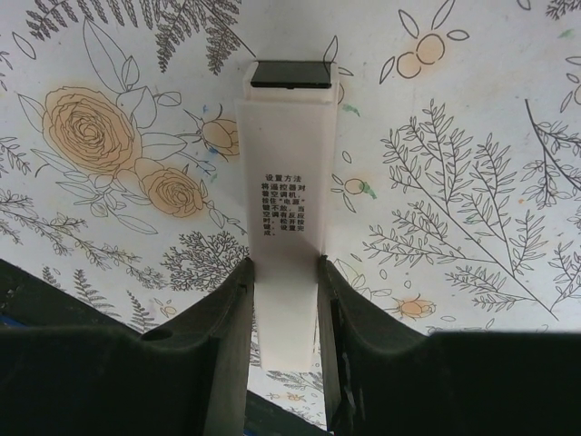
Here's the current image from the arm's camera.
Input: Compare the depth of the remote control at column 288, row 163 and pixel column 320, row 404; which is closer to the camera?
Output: The remote control at column 288, row 163
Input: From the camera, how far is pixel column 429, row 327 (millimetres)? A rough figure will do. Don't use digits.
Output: Two hundred eleven millimetres
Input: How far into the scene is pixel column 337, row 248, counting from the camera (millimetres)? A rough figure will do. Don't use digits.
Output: One hundred seventy-seven millimetres
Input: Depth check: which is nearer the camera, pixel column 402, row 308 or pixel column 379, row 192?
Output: Pixel column 379, row 192
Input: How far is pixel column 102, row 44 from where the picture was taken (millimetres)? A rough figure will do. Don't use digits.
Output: One hundred twenty-five millimetres
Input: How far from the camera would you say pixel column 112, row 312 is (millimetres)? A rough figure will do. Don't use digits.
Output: Two hundred twenty-six millimetres
